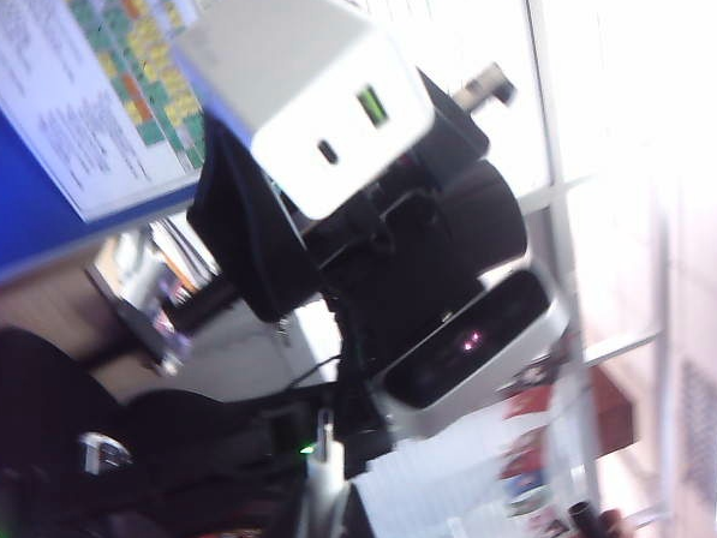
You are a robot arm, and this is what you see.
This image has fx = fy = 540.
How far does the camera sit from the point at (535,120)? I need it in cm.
roughly 177 centimeters

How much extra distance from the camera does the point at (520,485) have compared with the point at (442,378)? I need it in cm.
roughly 230 centimeters

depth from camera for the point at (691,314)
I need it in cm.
roughly 247 centimeters

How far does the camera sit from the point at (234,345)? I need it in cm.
roughly 182 centimeters

